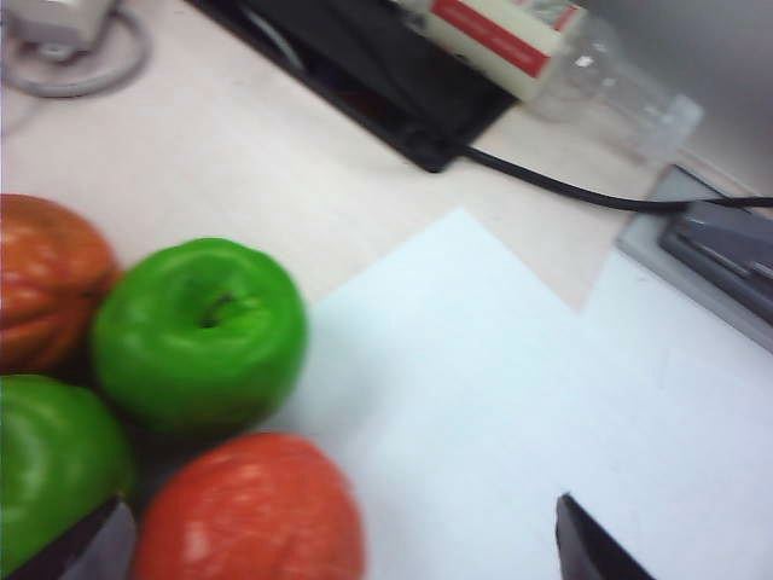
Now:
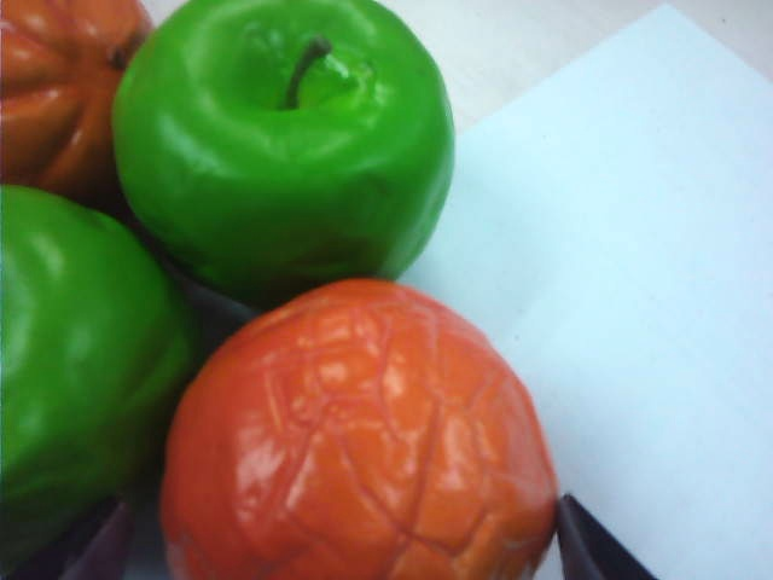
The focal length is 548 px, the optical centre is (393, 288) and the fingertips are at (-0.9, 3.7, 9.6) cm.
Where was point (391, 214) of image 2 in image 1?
[272, 380]
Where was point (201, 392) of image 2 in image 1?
[158, 509]
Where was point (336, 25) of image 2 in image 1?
[236, 273]
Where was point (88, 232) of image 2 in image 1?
[78, 408]
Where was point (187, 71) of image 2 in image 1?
[145, 308]
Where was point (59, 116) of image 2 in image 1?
[49, 331]
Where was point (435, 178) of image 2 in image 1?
[299, 355]
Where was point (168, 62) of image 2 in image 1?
[132, 302]
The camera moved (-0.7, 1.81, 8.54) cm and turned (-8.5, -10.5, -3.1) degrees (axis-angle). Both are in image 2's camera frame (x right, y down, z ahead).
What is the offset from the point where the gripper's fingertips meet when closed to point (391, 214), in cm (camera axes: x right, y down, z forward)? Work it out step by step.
Match in image 1: (272, 380)
Lens distortion: small
With the camera's turn undone = (272, 380) rotated by (8.5, 10.5, 3.1) degrees = (373, 293)
Parallax in y = 293 − 214 = 79 px
Pixels from centre = 293 − 288 = 5 px
Depth = (focal length × move down − pixels from centre × move ahead) ÷ parallax = (548 × 1.81 − 5 × 8.54) ÷ 79 = (991.88 − 42.7) ÷ 79 = 949.18 ÷ 79 = 12.0 cm
Right of the camera = (x − centre x) × depth ÷ focal length = (391 − 393) × 12.0 ÷ 548 = 0.0 cm
Down from the camera = (y − centre y) × depth ÷ focal length = (214 − 288) × 12.0 ÷ 548 = -1.6 cm
Offset = (right, down, depth) − fingertips = (0.0, -1.6, 12.0) − (-0.9, 3.7, 9.6) = (0.9, -5.3, 2.4) cm
Between the fingers? no
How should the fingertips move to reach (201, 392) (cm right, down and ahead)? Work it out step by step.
Match in image 1: (158, 509)
Lens distortion: small
With the camera's turn undone = (158, 509) rotated by (8.5, 10.5, 3.1) degrees = (269, 400)
Parallax in x = 269 − 201 = 68 px
Pixels from centre = 269 − 393 = -124 px
Depth = (focal length × move right − pixels from centre × move ahead) ÷ parallax = (548 × (-0.7) − (-124) × 8.54) ÷ 68 = (-383.6 − (-1058.96)) ÷ 68 = 675.36 ÷ 68 = 9.9 cm
Right of the camera = (x − centre x) × depth ÷ focal length = (201 − 393) × 9.9 ÷ 548 = -3.5 cm
Down from the camera = (y − centre y) × depth ÷ focal length = (392 − 288) × 9.9 ÷ 548 = 1.9 cm
Offset = (right, down, depth) − fingertips = (-3.5, 1.9, 9.9) − (-0.9, 3.7, 9.6) = (-2.6, -1.8, 0.3) cm
Between the fingers? maybe
